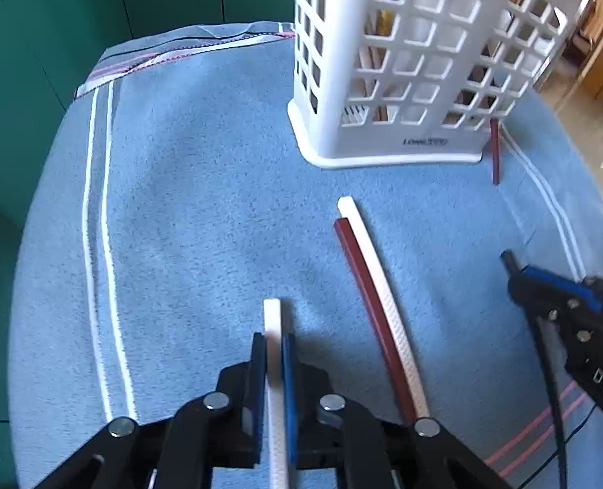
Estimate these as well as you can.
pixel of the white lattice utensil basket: (397,73)
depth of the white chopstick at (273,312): 13 cm
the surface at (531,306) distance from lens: 13 cm
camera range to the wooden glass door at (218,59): Wooden glass door not found
